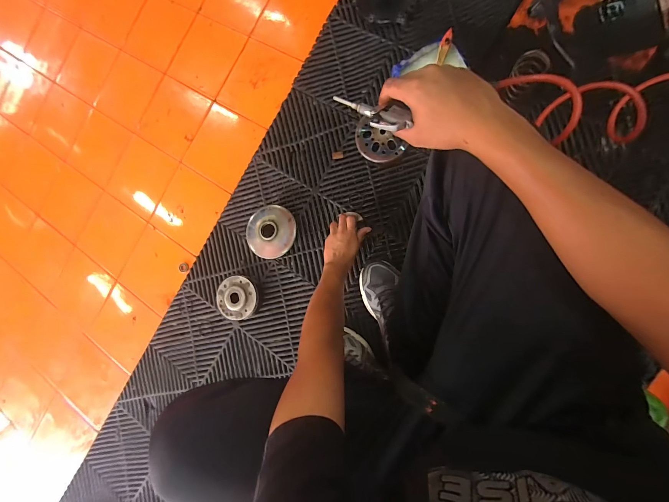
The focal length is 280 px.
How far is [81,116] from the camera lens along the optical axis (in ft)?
3.12

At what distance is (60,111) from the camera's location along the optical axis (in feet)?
2.98

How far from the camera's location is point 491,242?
327 millimetres

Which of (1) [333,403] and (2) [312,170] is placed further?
(2) [312,170]

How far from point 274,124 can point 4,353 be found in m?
1.16

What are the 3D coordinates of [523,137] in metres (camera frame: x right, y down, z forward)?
(0.179, -0.108, 0.268)

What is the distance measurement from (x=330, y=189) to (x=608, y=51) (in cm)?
64.1

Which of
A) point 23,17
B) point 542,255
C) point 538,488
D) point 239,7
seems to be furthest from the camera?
point 23,17

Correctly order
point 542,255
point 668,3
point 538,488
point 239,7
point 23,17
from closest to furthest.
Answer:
point 538,488 < point 542,255 < point 668,3 < point 239,7 < point 23,17

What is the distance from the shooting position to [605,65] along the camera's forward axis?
0.58 meters

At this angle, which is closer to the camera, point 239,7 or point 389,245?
point 389,245

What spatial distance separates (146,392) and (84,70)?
100.7 centimetres

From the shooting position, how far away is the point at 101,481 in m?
0.79

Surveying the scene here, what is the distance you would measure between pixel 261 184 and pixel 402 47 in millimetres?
480

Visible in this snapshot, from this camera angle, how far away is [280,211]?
708 mm

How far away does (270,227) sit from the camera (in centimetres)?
69.6

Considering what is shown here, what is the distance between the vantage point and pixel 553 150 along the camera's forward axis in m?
0.26

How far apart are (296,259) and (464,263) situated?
0.45 meters

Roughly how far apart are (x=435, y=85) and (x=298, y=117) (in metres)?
0.52

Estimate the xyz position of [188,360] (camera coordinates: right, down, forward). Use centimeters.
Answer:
(-39.7, 29.6, 76.7)

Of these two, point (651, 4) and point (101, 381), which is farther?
point (101, 381)

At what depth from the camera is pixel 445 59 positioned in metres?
0.61

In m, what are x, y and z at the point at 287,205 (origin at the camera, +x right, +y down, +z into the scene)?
(-0.122, -0.116, 0.731)
